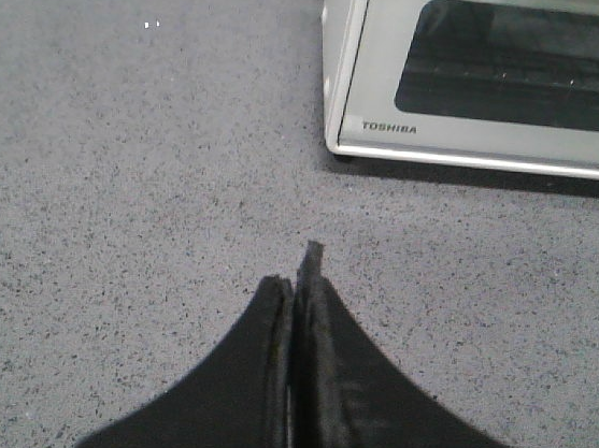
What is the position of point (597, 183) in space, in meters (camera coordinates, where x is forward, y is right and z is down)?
(0.443, 0.249, -0.034)

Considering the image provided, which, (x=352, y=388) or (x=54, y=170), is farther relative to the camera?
(x=54, y=170)

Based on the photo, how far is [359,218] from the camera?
0.387m

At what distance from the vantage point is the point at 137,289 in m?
0.329

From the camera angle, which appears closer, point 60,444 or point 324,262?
point 60,444

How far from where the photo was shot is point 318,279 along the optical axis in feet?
0.386

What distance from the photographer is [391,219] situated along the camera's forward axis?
1.278 ft

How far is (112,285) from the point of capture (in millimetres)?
329

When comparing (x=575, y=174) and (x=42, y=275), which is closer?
(x=42, y=275)

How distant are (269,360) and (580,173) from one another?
378 mm

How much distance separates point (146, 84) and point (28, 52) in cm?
11.7

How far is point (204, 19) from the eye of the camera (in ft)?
1.819

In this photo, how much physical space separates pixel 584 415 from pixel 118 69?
1.459 ft

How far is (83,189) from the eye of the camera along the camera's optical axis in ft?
1.238

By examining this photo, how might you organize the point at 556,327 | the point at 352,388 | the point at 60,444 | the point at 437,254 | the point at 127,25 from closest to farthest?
1. the point at 352,388
2. the point at 60,444
3. the point at 556,327
4. the point at 437,254
5. the point at 127,25

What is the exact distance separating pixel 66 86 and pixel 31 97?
0.029 metres

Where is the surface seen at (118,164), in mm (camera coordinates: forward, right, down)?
(397, -136, -45)

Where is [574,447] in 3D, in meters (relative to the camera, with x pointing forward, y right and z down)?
(0.295, 0.149, 0.121)

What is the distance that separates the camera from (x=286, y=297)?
0.383 feet

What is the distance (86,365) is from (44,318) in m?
0.041

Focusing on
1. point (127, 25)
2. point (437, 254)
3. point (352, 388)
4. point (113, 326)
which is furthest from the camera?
point (127, 25)

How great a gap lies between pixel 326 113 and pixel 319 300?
30.9 centimetres

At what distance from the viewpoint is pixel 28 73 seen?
458 millimetres
